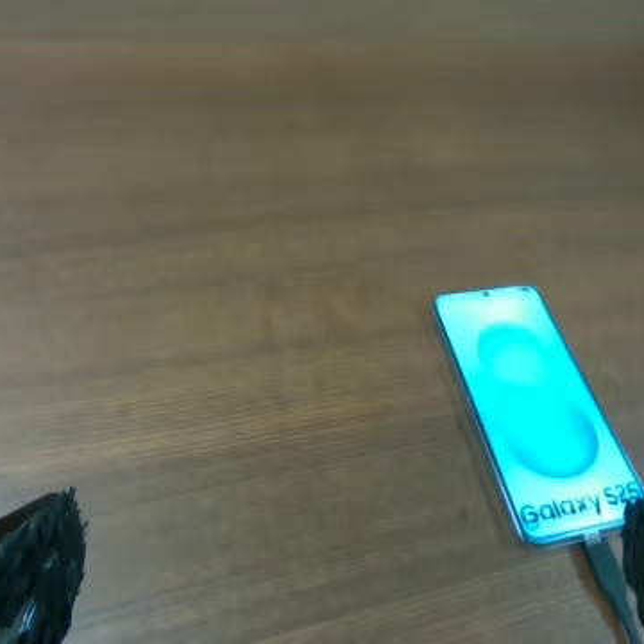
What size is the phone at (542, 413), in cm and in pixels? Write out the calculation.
True size ≈ 14.7 cm
Endpoints: (494, 288), (589, 535)
Apparent size = √((589 - 494)² + (535 - 288)²) = 265 px
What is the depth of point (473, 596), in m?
0.249
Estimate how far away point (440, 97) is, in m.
0.499
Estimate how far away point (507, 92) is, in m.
0.521
